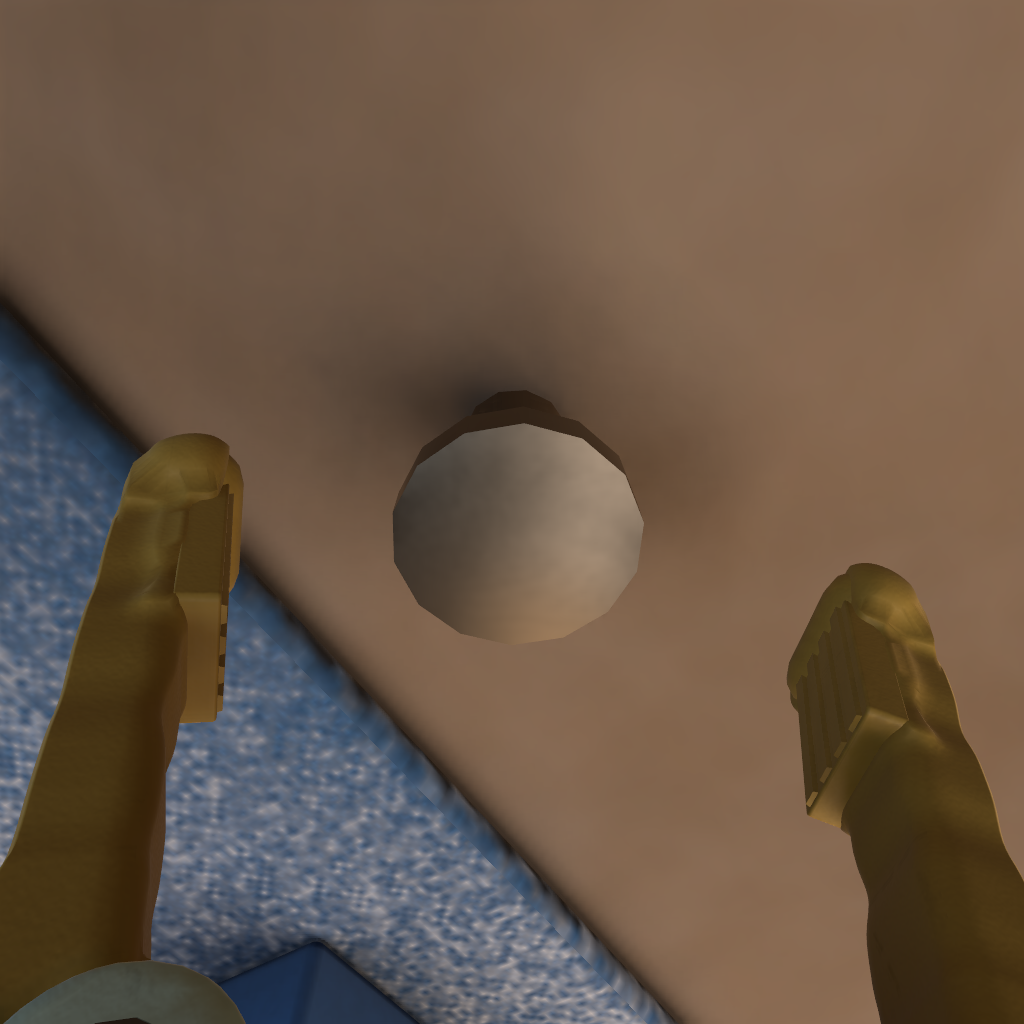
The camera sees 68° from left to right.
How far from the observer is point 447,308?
16.0 cm

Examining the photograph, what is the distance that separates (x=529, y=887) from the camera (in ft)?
0.750

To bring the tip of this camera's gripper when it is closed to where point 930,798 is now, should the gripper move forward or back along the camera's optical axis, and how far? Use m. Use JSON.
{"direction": "back", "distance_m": 0.044}

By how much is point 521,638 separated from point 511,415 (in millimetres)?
42

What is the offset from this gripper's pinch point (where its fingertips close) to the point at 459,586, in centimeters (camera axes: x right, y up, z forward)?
(-1.3, -0.3, -0.2)

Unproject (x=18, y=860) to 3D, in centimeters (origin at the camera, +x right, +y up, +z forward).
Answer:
(-4.0, -2.8, 6.0)

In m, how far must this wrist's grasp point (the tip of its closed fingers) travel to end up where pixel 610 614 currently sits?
0.066

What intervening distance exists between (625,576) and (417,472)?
0.041 metres

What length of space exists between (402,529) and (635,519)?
4.0cm

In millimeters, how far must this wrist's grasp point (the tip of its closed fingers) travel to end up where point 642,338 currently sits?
60

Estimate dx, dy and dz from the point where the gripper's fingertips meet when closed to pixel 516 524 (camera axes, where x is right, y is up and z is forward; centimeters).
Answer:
(-0.3, 0.8, -1.0)

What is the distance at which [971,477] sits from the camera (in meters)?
0.178

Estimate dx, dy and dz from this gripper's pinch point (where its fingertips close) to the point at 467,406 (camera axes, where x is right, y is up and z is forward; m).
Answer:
(-0.014, 0.034, 0.034)

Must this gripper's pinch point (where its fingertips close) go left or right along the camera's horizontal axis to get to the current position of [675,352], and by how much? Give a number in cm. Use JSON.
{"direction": "right", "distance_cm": 3.2}

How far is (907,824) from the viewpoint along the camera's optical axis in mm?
91

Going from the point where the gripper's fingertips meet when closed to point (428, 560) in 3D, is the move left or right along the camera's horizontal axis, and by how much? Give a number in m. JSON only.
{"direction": "left", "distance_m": 0.018}

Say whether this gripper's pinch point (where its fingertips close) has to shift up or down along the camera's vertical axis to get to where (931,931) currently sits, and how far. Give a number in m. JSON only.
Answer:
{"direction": "down", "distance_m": 0.033}

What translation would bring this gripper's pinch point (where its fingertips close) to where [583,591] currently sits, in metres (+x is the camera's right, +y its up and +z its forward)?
(0.009, -0.004, -0.001)

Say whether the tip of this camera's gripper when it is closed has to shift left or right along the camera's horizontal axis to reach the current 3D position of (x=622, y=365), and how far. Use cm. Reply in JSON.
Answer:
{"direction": "right", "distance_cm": 2.0}

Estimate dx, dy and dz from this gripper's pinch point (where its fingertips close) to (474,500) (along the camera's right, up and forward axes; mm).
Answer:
(-10, 12, -10)
